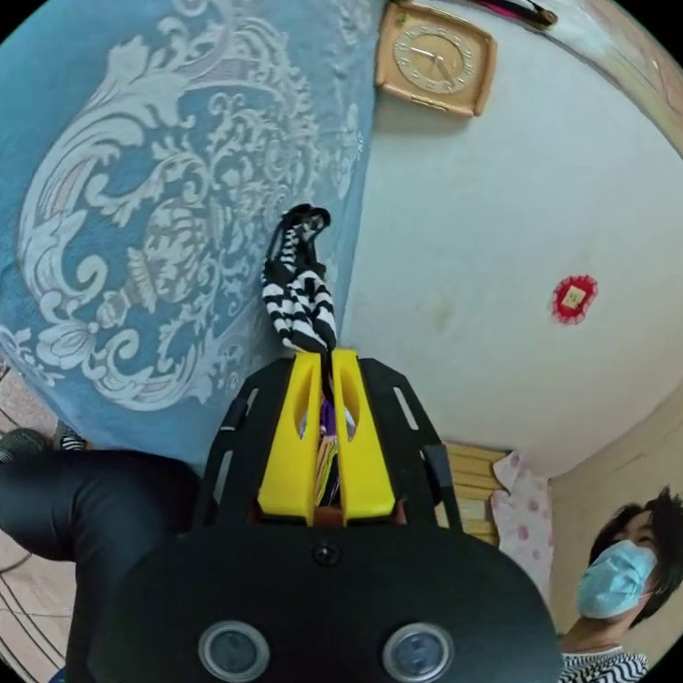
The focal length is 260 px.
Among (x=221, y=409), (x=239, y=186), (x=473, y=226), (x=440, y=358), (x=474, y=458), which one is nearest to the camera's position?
(x=239, y=186)

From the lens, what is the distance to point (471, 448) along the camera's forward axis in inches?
96.27

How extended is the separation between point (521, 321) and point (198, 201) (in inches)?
70.62

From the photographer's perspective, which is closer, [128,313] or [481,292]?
[128,313]

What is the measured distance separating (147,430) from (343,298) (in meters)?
1.320

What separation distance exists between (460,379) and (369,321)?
883 mm

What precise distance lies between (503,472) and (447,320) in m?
1.885

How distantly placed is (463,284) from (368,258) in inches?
22.65

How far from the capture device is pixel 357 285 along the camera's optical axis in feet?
5.153

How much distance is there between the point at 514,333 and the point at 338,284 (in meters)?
1.244

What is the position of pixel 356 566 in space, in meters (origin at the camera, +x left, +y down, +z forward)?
(-0.004, 0.048, 0.042)

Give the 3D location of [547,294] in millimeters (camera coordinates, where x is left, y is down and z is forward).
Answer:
(-1261, -304, 1263)

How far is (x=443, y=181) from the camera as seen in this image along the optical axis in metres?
1.055

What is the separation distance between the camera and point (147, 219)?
0.151 metres

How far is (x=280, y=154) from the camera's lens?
33.5 cm

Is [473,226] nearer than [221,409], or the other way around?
[221,409]

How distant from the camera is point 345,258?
1.164 meters

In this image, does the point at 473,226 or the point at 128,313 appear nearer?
the point at 128,313

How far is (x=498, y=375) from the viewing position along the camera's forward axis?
177.8 centimetres

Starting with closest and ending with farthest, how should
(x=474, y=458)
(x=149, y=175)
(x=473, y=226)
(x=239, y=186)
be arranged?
(x=149, y=175) → (x=239, y=186) → (x=473, y=226) → (x=474, y=458)

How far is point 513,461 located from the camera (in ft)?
7.352

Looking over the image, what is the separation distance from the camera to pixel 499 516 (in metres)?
1.843

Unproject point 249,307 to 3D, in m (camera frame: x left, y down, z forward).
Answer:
(0.144, -0.055, 0.384)
